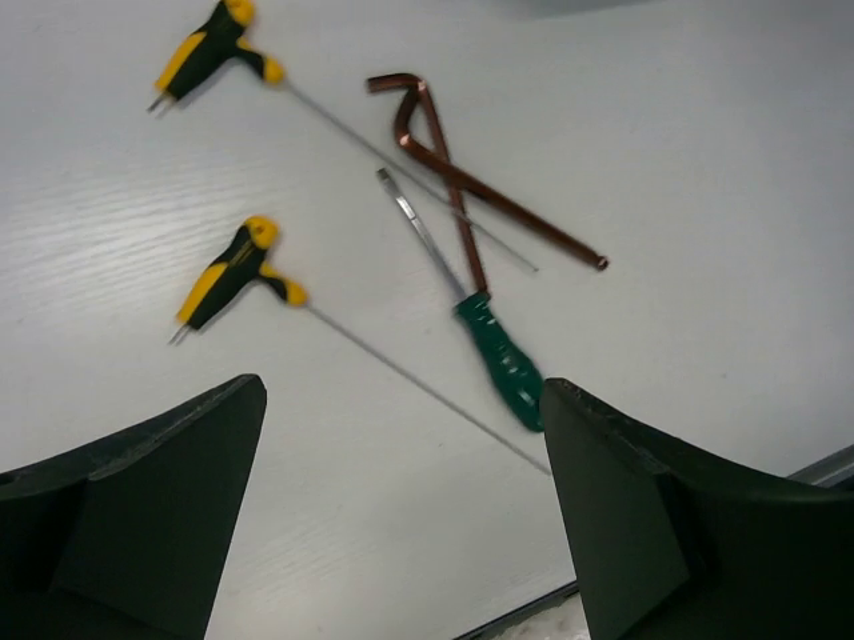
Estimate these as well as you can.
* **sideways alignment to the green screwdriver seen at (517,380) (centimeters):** right 6.4
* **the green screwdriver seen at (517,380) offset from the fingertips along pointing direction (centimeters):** 10.0
